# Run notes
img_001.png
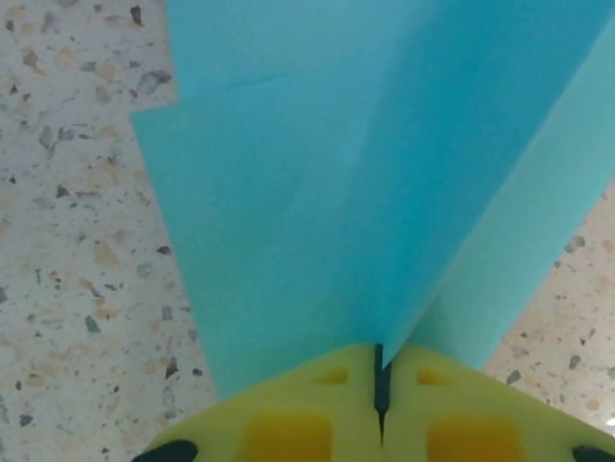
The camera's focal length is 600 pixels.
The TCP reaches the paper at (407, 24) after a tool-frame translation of 0.1 in right, 1.9 in up and 1.2 in forward.
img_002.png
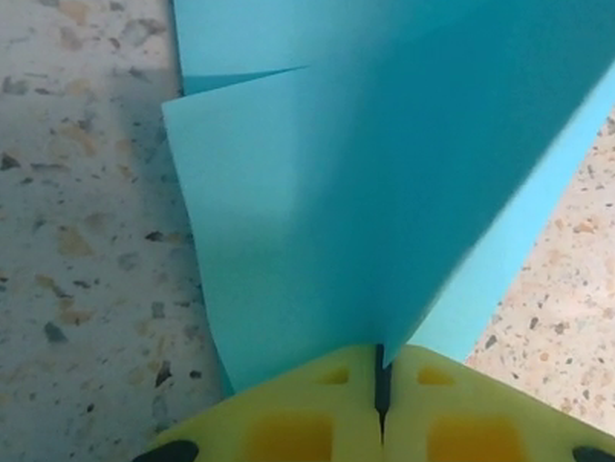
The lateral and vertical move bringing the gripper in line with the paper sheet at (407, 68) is 0.1 in right and 1.6 in up.
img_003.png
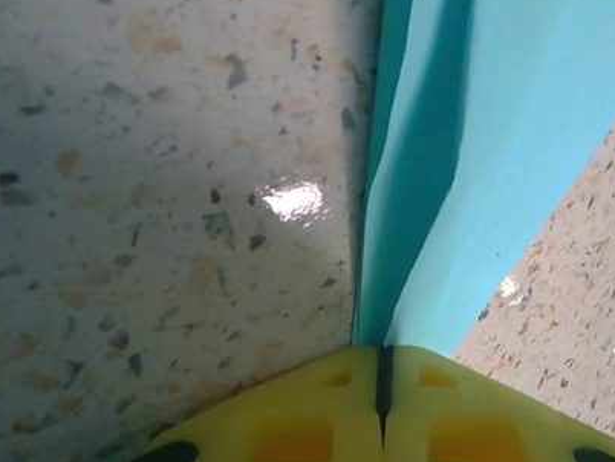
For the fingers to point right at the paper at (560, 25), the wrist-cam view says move up.
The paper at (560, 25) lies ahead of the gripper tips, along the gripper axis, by 1.2 in.
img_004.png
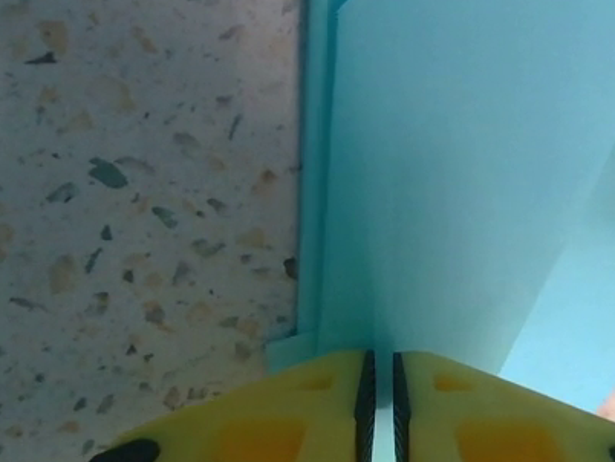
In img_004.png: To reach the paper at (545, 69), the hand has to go right.
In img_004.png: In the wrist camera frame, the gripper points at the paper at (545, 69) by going up.
